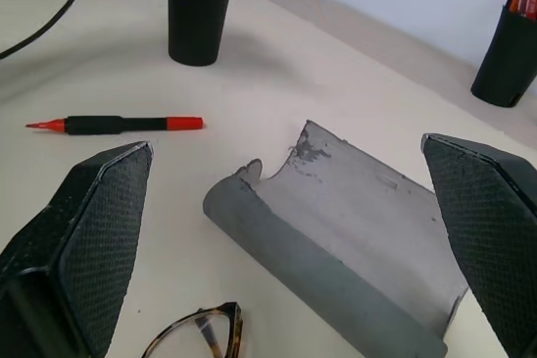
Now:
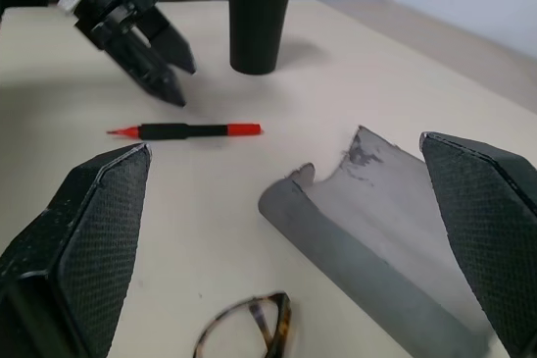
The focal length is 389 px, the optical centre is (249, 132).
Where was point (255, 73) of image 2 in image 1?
[195, 64]
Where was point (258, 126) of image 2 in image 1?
[200, 119]
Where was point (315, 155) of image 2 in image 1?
[261, 151]
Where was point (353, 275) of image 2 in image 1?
[306, 277]
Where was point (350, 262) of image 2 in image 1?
[303, 264]
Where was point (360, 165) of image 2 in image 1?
[307, 160]
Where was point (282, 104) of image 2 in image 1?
[225, 97]
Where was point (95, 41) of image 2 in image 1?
moved
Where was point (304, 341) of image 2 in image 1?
[257, 354]
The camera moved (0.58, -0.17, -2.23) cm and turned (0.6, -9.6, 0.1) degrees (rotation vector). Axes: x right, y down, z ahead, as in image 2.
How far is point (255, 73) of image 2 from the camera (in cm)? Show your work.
Match in image 1: (195, 64)
Lens distortion: small
Corrected for the turn = (195, 64) rotated by (-0.6, 9.6, -0.1) degrees = (260, 69)
Parallax in x = 260 - 255 = 5 px, too small to triangulate
Depth ≈ 47.3 cm
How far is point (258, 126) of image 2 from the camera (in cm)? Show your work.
Match in image 1: (200, 119)
Lens distortion: small
Corrected for the turn = (200, 119) rotated by (-0.6, 9.6, -0.1) degrees = (265, 123)
Parallax in x = 265 - 258 = 7 px, too small to triangulate
Depth ≈ 36.4 cm
